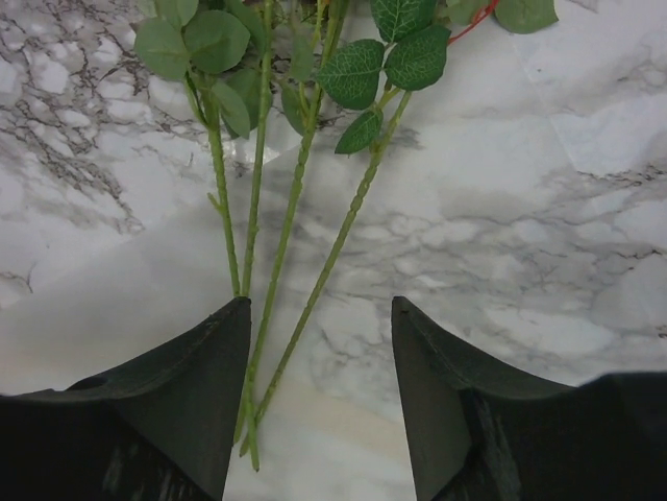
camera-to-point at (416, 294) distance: 260 millimetres.
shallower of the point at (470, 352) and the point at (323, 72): The point at (470, 352).
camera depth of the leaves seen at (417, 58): 205 millimetres.
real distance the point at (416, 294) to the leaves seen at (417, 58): 136 millimetres.
